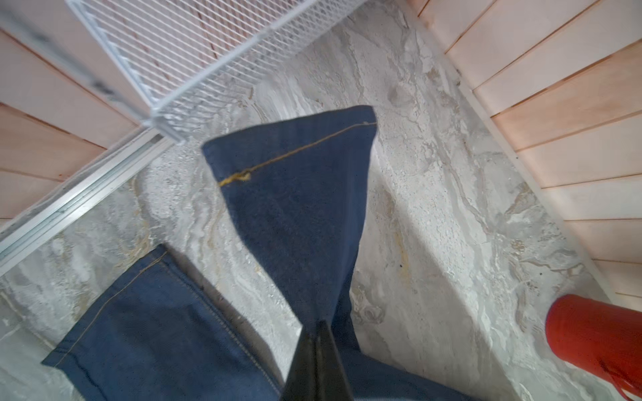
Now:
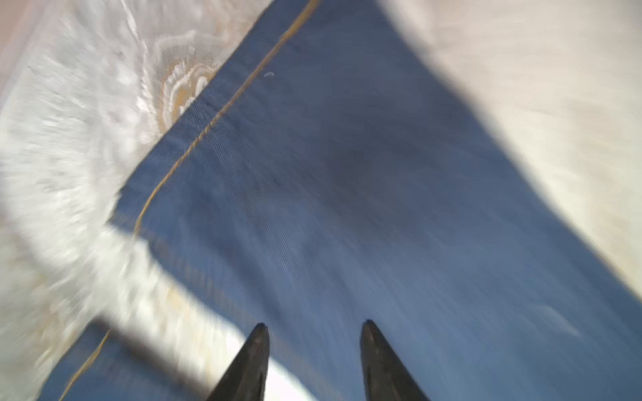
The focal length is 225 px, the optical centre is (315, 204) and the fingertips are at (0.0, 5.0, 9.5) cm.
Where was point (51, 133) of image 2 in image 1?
[180, 161]
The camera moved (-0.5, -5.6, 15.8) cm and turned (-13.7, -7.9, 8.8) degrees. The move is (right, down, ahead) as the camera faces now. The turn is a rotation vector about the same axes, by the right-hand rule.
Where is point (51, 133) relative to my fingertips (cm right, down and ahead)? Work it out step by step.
In image 1: (180, 161)
Lens distortion: small
With the camera's turn undone = (180, 161) rotated by (13.7, 7.9, -8.8) degrees = (203, 127)
Shift in x = 203 - 51 = 152 px
Pixels from centre = 203 - 315 = -112 px
Depth = (focal length · move right - pixels from centre · move ahead) / shift = (225 · (-0.5) - (-112) · 15.8) / 152 = (-112.5 - (-1769.6)) / 152 = 1657.1 / 152 = 10.9 cm
Right of the camera = (x - centre x) · depth / focal length = (51 - 315) · 10.9 / 225 = -12.8 cm
Down from the camera = (y - centre y) · depth / focal length = (133 - 204) · 10.9 / 225 = -3.4 cm
From the fingertips = (right, down, depth) - fingertips = (-12.8, -3.4, 10.9) - (0.0, 5.0, 9.5) = (-12.8, -8.4, 1.4) cm
Would the fingertips close on that exact spot? no
